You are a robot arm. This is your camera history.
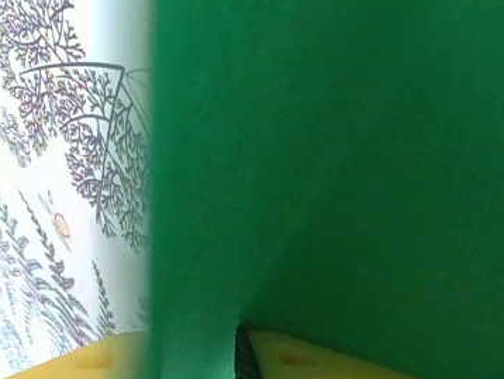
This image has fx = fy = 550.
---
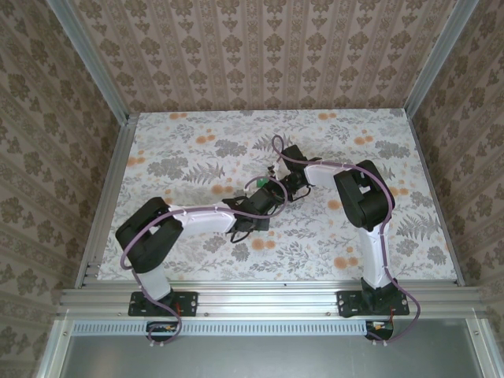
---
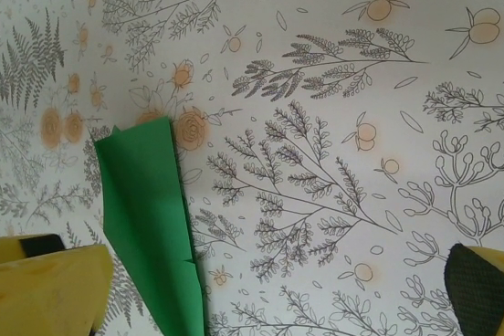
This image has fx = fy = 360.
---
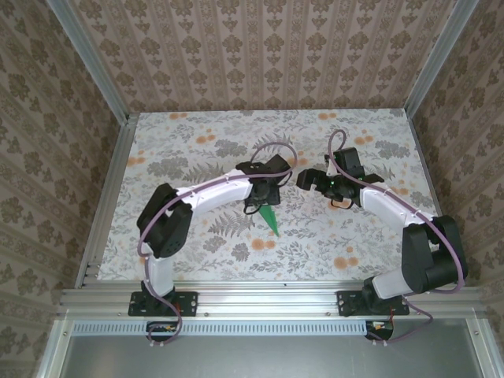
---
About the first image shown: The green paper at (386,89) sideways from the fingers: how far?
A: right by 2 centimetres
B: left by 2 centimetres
A
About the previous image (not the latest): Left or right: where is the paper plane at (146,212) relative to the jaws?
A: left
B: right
A
